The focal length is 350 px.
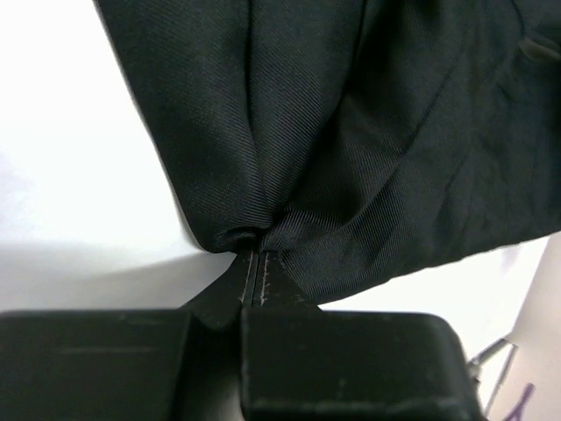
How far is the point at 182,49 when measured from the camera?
99 millimetres

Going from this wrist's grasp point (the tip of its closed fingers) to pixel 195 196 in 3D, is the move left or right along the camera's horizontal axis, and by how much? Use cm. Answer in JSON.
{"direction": "left", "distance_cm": 2.2}

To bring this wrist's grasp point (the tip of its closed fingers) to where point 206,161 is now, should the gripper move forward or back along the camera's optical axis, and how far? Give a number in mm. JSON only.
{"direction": "back", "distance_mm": 33}

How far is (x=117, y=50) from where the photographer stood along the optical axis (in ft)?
0.305

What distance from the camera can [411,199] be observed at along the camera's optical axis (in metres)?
0.164

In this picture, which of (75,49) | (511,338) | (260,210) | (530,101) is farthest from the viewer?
(511,338)

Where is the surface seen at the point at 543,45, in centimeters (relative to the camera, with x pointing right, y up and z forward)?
(19.7, 12.3, 24.9)

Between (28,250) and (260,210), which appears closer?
(28,250)

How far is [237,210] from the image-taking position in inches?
5.00

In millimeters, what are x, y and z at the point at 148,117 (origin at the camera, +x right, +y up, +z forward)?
(-38, 29, 104)

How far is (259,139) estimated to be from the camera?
0.128 m

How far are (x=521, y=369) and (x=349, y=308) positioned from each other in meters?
0.671

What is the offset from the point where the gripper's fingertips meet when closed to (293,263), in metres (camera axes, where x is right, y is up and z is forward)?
(0.014, -0.005, 0.001)

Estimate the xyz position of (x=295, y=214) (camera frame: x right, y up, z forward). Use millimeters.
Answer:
(9, 0, 146)

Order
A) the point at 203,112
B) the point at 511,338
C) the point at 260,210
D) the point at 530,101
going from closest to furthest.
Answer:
the point at 203,112 → the point at 260,210 → the point at 530,101 → the point at 511,338

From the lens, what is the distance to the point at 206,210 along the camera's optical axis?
123 millimetres

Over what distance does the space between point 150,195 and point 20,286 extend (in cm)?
4.4

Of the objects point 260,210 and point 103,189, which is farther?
point 260,210

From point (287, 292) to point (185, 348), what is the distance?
0.179 feet

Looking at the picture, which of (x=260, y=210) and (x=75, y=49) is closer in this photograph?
(x=75, y=49)

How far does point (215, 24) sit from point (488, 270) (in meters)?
0.432

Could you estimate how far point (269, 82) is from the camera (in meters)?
0.123

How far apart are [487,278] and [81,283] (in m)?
0.452

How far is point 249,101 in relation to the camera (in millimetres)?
124

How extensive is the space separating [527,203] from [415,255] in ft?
0.513

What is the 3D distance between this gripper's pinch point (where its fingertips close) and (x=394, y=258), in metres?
0.074

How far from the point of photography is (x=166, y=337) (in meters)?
0.035
